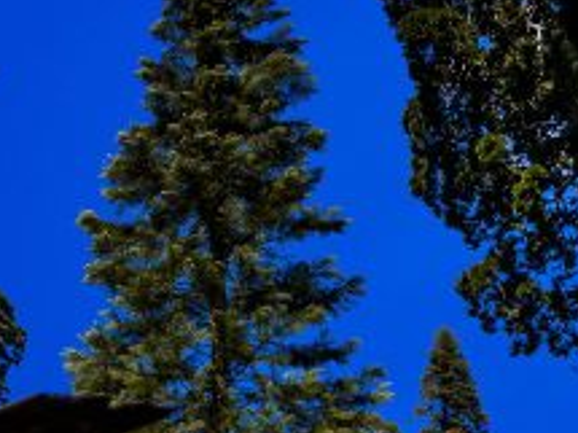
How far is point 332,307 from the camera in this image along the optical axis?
18406 mm

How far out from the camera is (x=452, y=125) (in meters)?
15.9

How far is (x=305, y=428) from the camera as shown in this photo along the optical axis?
17.0m

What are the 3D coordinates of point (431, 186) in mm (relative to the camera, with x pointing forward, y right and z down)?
(16464, 2456, -511)

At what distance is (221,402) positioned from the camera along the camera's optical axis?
654 inches

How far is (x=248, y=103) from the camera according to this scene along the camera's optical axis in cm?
1921

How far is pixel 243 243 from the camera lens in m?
18.3

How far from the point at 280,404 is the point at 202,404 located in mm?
1398

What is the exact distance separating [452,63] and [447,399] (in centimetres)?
1943

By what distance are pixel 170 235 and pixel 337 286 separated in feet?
10.9

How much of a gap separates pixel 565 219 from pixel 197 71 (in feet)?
27.6

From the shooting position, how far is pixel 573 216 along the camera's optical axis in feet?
47.3

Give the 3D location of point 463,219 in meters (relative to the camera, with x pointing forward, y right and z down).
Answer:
(15.80, 2.90, 0.04)

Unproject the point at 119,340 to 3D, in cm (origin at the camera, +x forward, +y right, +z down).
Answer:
(1760, -301, 221)

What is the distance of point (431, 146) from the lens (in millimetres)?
16229

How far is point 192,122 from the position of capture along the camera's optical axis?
734 inches

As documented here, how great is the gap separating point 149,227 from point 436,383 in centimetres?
1741

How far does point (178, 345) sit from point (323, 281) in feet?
10.7
